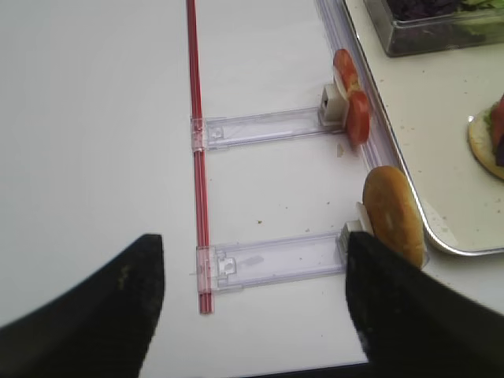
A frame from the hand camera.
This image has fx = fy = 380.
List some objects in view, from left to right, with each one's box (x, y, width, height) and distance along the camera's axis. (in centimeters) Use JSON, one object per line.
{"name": "red rod", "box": [187, 0, 26, 314], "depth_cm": 31.5}
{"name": "tomato slice", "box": [333, 49, 27, 45], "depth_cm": 35.7}
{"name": "tomato slice", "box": [346, 91, 24, 55], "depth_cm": 33.8}
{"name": "white tray", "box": [346, 0, 158, 255], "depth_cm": 39.9}
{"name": "brown bread bun", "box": [363, 166, 62, 102], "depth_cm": 26.2}
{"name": "clear plastic container", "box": [364, 0, 140, 57], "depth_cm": 41.3}

